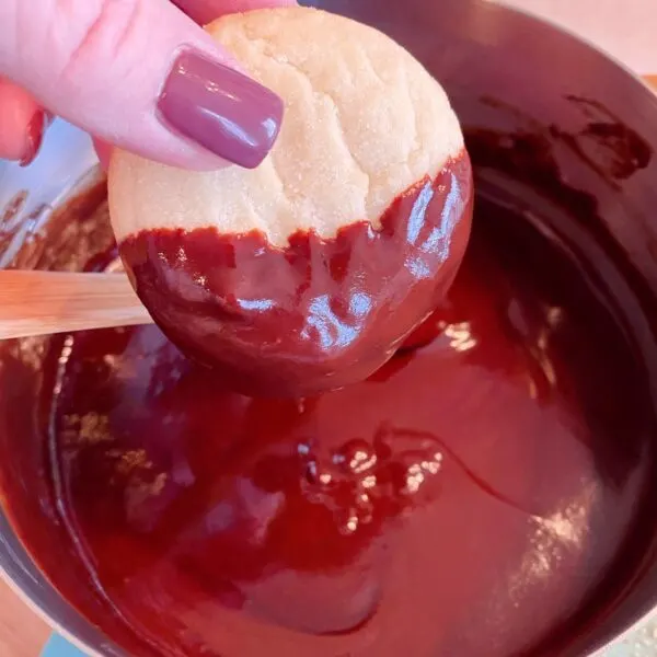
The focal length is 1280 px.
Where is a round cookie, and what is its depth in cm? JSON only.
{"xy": [307, 214], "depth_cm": 18.6}
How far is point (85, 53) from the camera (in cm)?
17.0
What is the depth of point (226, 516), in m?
0.237
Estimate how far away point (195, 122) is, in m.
0.174
